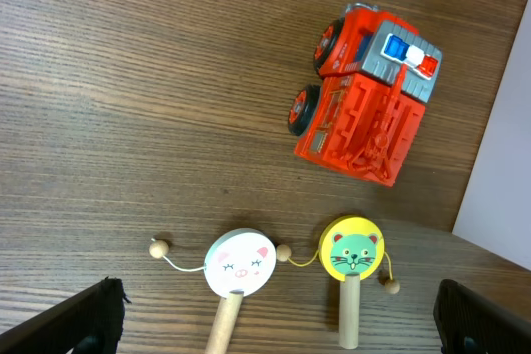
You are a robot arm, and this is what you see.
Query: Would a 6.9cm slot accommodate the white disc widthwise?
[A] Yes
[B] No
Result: [A]
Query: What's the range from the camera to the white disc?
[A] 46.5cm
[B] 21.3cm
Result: [B]
